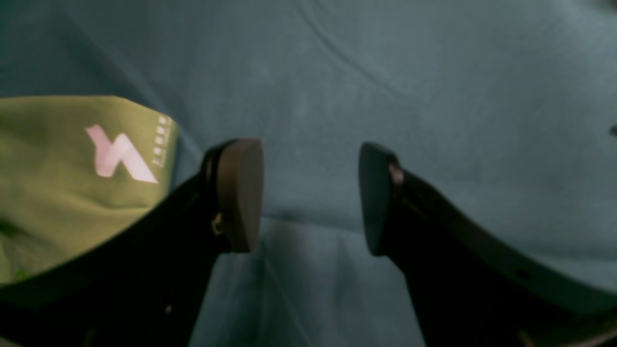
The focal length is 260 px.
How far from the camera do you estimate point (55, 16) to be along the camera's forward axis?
0.723ft

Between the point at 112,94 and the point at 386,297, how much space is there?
23.2 cm

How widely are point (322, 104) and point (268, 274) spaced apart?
0.109m

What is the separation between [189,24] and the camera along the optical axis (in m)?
0.196

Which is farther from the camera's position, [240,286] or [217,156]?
[240,286]

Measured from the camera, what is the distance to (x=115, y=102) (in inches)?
5.71

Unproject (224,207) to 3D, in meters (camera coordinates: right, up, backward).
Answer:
(-0.026, -0.010, -0.082)

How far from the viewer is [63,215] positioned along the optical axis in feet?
0.494

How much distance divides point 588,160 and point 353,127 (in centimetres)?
12.4

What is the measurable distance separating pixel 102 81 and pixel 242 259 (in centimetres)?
17.2

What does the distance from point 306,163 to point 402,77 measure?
0.260 ft

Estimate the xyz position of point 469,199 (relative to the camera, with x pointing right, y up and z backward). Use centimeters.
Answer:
(8.9, -1.4, -14.6)

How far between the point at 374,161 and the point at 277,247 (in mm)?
91

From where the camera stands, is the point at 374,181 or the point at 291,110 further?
the point at 291,110

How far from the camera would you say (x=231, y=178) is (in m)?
0.080

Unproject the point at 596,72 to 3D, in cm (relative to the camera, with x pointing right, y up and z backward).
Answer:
(16.1, 5.7, -14.5)

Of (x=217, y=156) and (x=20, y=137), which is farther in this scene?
(x=20, y=137)

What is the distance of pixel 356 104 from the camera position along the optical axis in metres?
0.164

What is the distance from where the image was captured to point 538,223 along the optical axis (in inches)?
5.42

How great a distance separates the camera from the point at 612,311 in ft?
0.130

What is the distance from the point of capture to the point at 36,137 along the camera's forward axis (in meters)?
0.152
